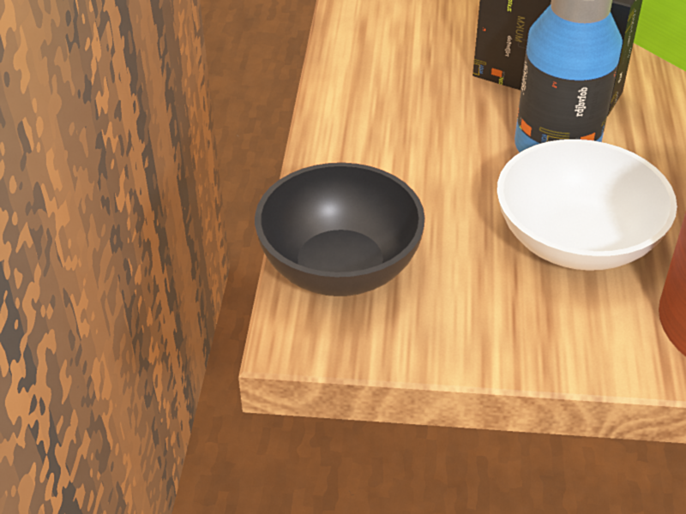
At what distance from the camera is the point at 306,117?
62.6 centimetres

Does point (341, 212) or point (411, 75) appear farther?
point (411, 75)

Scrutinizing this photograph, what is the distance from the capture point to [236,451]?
4.100ft

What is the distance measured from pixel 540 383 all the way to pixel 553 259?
65mm

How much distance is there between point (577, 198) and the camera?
565 mm

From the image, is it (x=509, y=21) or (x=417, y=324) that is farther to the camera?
(x=509, y=21)

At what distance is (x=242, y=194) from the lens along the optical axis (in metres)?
1.58

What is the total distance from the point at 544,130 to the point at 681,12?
5.42 inches

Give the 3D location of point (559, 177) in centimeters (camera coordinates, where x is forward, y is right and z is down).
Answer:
(56.6, 11.5, -4.2)

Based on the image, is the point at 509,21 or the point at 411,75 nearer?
the point at 509,21

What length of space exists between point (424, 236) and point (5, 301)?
28.1 centimetres

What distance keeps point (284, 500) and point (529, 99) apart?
2.434 feet

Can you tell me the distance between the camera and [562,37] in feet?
1.77

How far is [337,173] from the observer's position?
54.5 centimetres

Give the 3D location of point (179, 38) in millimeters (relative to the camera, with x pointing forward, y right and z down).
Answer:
(1092, -167, -223)

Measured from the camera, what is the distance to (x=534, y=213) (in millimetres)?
557

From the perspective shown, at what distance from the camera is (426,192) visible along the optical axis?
1.894ft
